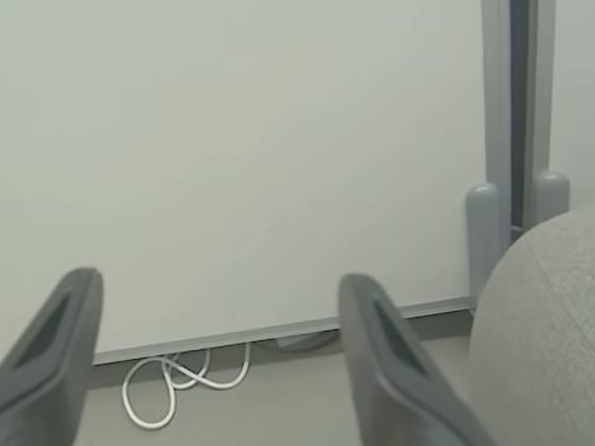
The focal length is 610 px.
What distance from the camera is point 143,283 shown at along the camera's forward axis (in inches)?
31.97

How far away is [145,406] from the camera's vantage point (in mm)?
863

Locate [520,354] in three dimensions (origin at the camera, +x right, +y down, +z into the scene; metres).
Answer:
(0.146, 0.087, 0.412)

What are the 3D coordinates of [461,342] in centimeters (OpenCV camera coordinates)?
(23.4, 17.3, 89.5)

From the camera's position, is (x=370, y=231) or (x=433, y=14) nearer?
(x=433, y=14)

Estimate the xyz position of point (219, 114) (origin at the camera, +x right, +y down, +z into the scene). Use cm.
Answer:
(-9.4, -12.8, 71.6)

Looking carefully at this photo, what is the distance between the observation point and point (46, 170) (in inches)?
28.82

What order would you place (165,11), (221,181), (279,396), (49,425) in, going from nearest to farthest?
(49,425)
(165,11)
(221,181)
(279,396)

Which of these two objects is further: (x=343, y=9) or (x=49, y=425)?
(x=343, y=9)

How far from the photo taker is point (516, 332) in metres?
0.423

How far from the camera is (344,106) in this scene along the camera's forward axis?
0.720 metres

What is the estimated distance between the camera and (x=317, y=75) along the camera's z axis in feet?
2.305

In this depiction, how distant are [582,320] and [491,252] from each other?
0.444 metres

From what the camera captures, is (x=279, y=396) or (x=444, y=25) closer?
(x=444, y=25)

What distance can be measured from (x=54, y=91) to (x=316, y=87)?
1.002 feet

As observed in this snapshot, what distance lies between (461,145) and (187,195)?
33.7 centimetres

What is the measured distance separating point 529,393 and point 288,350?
0.566m

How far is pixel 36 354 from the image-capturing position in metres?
0.083

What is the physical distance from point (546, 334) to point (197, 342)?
22.26 inches

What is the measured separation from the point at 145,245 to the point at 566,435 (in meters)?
0.572

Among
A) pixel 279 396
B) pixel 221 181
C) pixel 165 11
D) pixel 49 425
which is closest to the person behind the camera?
pixel 49 425

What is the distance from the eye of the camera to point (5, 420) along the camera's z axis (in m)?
0.071

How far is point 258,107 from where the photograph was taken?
0.715 metres
